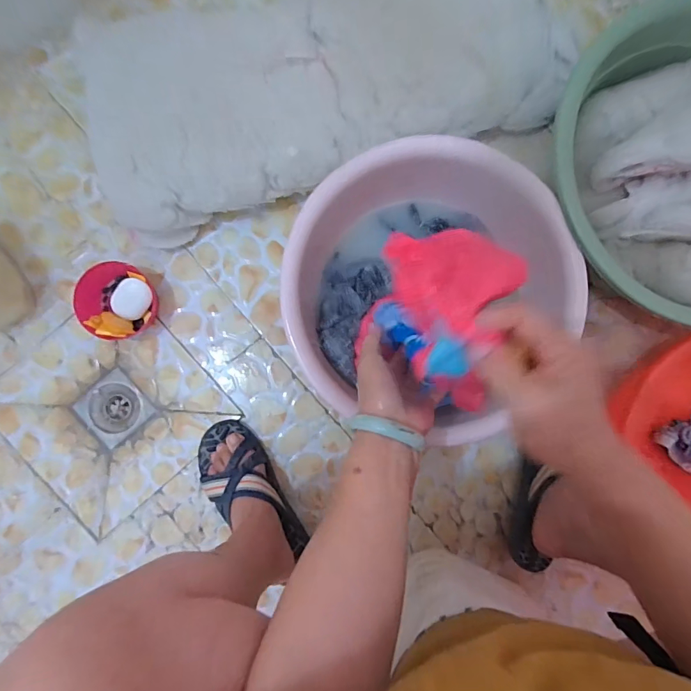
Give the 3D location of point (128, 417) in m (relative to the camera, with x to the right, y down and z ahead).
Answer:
(-0.351, 0.118, 0.691)

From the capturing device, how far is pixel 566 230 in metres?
0.549

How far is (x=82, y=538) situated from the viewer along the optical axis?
661 mm

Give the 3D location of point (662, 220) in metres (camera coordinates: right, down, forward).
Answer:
(0.441, -0.172, 0.573)

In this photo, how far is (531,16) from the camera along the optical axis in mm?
638

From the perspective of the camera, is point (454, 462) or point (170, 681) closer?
point (170, 681)

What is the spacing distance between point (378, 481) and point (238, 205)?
1.557 feet

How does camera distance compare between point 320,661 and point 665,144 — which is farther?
point 665,144

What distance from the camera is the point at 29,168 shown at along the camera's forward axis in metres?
0.687

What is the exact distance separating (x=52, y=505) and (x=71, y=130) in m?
0.593

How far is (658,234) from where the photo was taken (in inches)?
22.85

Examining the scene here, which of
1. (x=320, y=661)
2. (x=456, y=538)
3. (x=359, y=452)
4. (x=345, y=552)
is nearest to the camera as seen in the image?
(x=320, y=661)

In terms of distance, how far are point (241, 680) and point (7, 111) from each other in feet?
2.773

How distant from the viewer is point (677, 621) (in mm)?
265

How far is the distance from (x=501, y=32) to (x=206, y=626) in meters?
0.787

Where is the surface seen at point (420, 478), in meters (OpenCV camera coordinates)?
(0.127, 0.223, 0.691)

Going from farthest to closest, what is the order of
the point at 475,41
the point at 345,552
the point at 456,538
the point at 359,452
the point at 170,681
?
the point at 456,538
the point at 475,41
the point at 359,452
the point at 345,552
the point at 170,681

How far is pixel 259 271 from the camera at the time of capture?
697 millimetres

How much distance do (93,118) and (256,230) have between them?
0.264m

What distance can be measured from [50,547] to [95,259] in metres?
0.453

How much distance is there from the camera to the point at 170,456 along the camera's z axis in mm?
682

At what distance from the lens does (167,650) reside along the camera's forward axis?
232 millimetres

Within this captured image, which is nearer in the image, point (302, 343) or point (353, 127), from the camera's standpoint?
point (302, 343)
